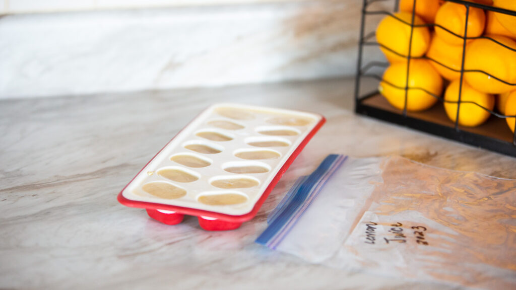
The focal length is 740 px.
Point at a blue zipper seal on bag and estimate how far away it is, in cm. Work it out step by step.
Position in the image: (298, 202)
Edge pixels: (262, 244), (337, 155)
Span in pixels = sqrt((337 - 262)^2 + (244 - 155)^2) = 116 px
Actual span: about 11.4 cm
Distance = focal length * actual span / span in pixels = 740 * 11.4 / 116 = 72.7 cm
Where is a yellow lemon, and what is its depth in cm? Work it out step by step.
Position in the image: (414, 84)
Edge pixels: (379, 85), (442, 84)
Span in pixels = sqrt((442 - 379)^2 + (85 - 84)^2) = 63 px
Actual span: about 7.4 cm
Distance = focal length * actual span / span in pixels = 740 * 7.4 / 63 = 86.9 cm
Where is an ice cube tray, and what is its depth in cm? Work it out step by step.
Position in the image: (221, 165)
Edge pixels: (129, 206), (321, 116)
Span in pixels = sqrt((321 - 129)^2 + (206 - 116)^2) = 212 px
Actual span: about 21.1 cm
Distance = focal length * actual span / span in pixels = 740 * 21.1 / 212 = 73.7 cm
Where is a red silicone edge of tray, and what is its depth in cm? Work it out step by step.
Position in the image: (212, 213)
Edge pixels: (120, 202), (325, 120)
Span in pixels = sqrt((325 - 120)^2 + (202 - 120)^2) = 221 px
Actual span: about 19.6 cm
Distance = focal length * actual span / span in pixels = 740 * 19.6 / 221 = 65.6 cm
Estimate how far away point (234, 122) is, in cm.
83.2
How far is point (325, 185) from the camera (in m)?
0.762
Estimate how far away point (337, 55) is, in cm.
106.6
